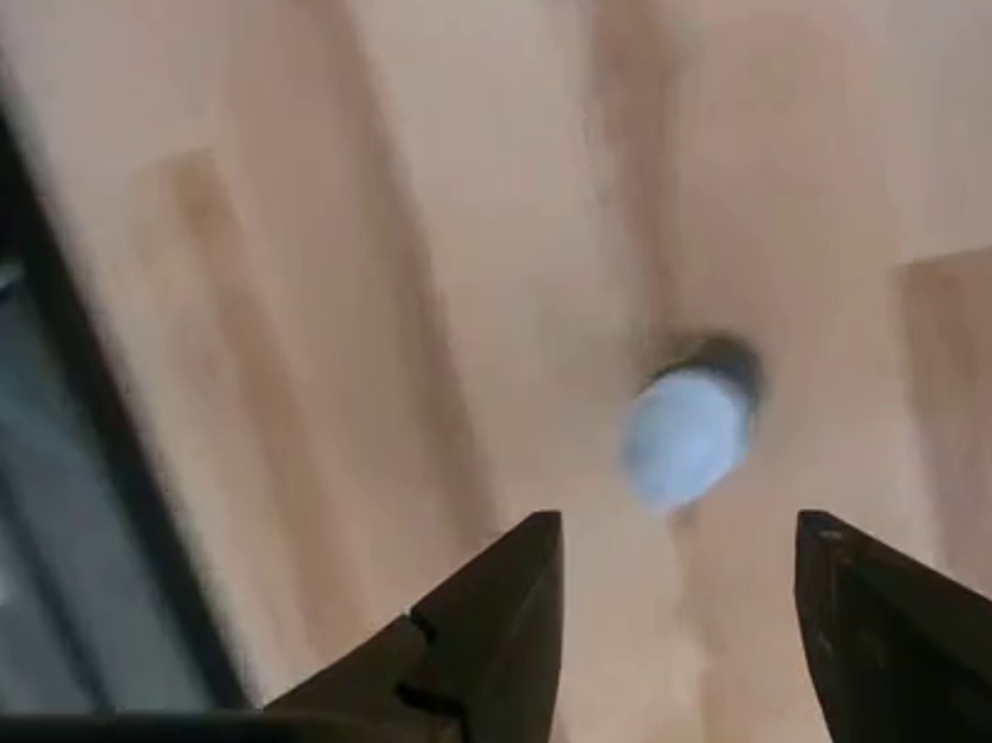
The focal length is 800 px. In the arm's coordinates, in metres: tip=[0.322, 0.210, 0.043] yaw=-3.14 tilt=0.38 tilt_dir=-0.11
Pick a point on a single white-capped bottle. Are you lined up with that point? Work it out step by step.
Single white-capped bottle: at (688, 426)
Where the gripper would land: (712, 498)
Offset right in the picture ≈ -0.003 m
Offset up in the picture ≈ 0.012 m
Picture right, in the arm's axes = (cos(yaw), sin(yaw)) = (cos(-3.14), sin(-3.14)) = (-1.000, -0.002)
Picture up, in the arm's axes = (-sin(yaw), cos(yaw)) = (0.002, -1.000)
Move = offset right × picture right + offset up × picture up = -0.003 × (-1.000, -0.002) + 0.012 × (0.002, -1.000) = (0.003, -0.012) m
Target = tip + move = (0.322, 0.210) + (0.003, -0.012) = (0.325, 0.198) m
Length of the move = √(0.003² + (-0.012)²) = 0.012 m
Lined up (within 0.02 m)? 0.012 < 0.02, so yes
